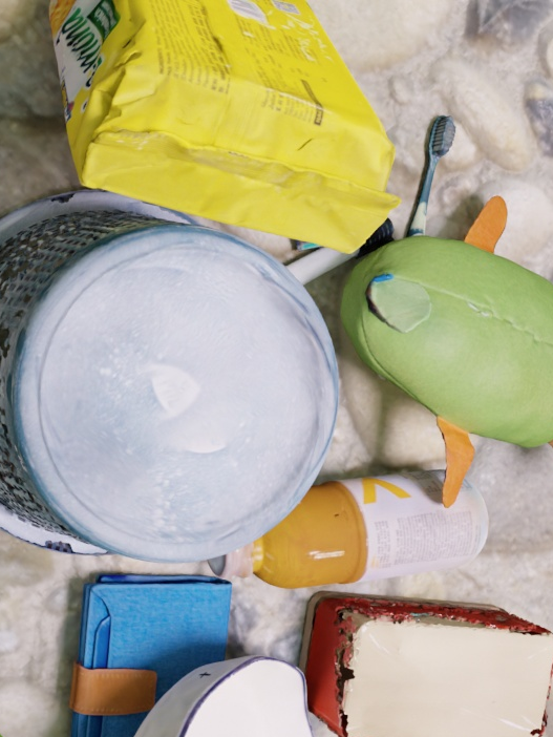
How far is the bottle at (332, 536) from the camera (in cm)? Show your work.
Opposite edges: (208, 561), (489, 525)
Actual size ~ 18.7 cm
Size in the image = sqrt((489 - 208)**2 + (561 - 525)**2) = 283 px
Focal length ~ 960 px
Depth = focal length * actual size / size in the image = 960 * 18.7 / 283 = 63.4 cm
